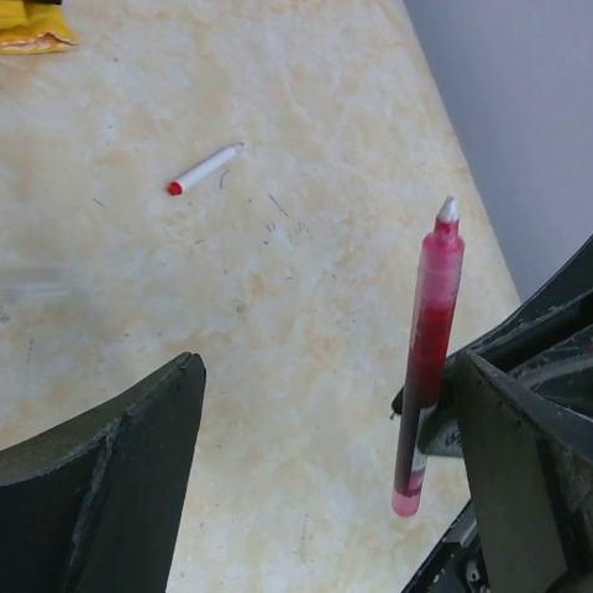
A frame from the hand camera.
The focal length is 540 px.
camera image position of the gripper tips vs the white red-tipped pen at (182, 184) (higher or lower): Lower.
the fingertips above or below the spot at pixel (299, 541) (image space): Above.
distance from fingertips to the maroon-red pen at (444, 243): 2.0 in.
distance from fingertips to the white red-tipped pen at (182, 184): 10.4 in.
